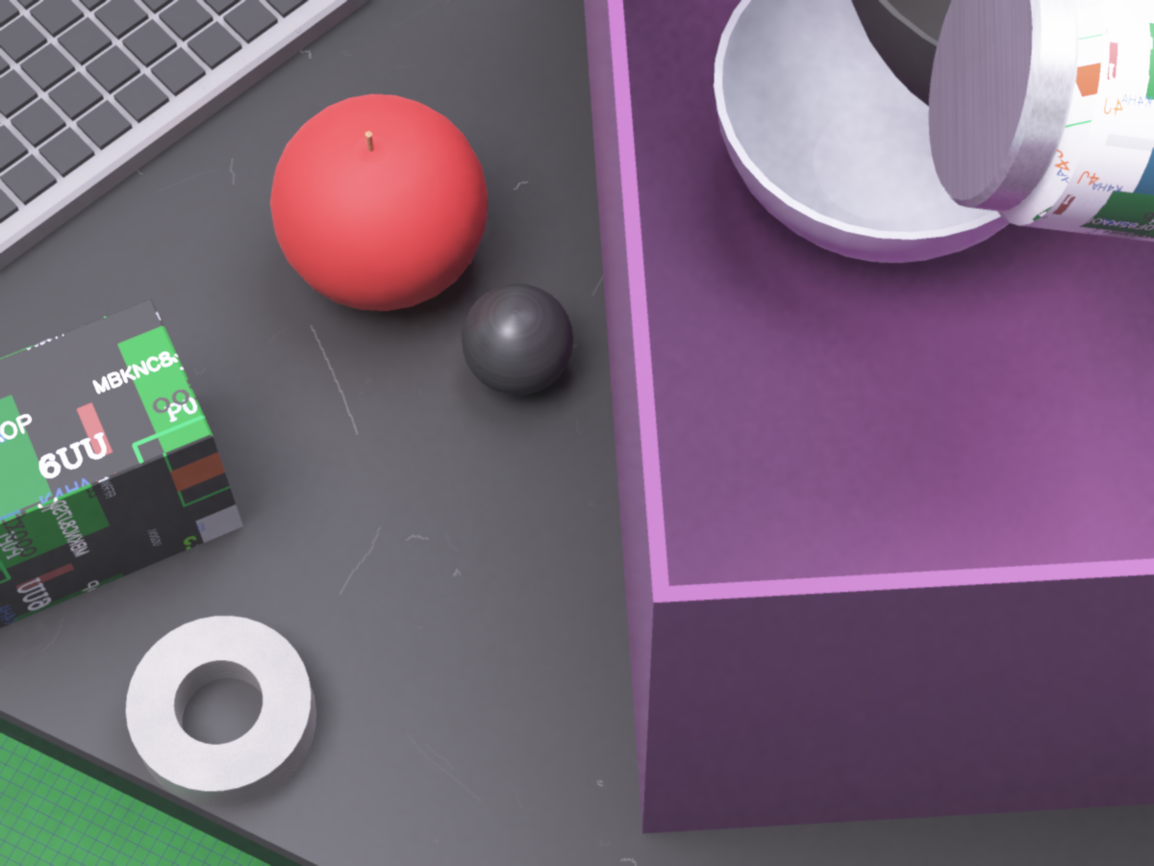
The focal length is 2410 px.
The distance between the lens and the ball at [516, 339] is 901 mm.
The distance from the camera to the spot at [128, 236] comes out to 969 mm.
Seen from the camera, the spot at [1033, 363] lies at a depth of 936 mm.
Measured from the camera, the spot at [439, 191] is 897 mm away.
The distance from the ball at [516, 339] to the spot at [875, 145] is 181 mm.
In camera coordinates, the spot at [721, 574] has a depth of 899 mm.
